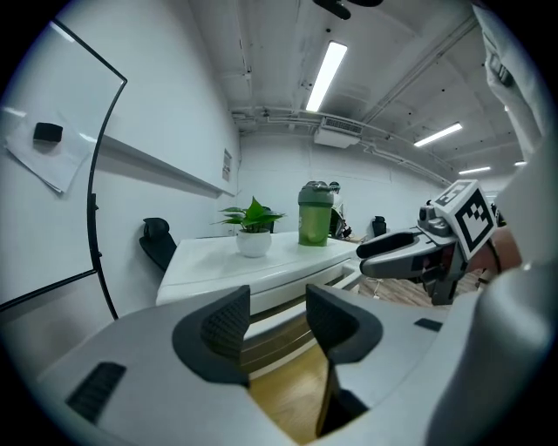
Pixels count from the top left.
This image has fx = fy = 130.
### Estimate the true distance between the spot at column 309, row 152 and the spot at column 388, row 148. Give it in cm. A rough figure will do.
220 cm

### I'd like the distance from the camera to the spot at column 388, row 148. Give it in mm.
2615 mm

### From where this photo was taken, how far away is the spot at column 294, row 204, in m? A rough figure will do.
3.19 m

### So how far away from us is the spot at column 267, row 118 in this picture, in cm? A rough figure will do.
241 cm

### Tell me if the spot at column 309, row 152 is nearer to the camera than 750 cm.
yes

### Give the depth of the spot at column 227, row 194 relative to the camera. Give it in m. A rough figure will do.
2.80 m

